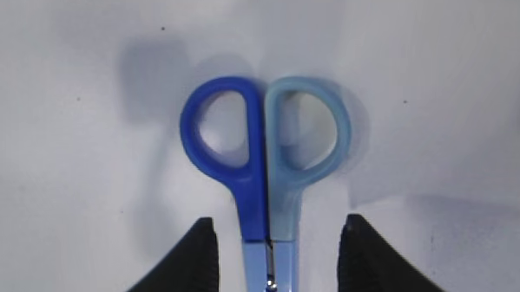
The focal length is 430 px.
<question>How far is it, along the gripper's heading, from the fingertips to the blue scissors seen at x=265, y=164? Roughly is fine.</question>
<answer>around 2 centimeters</answer>
